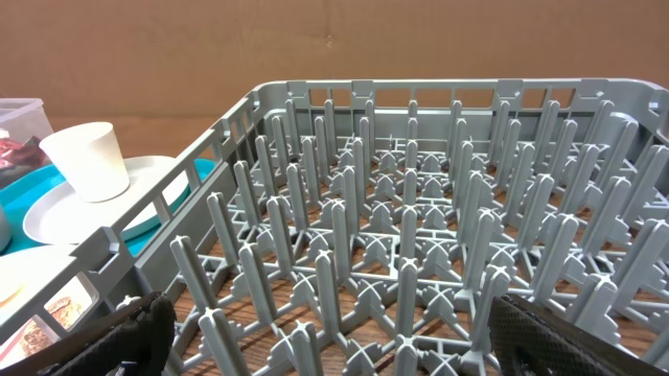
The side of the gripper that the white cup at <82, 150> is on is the left.
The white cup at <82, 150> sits thirty-nine centimetres from the camera.
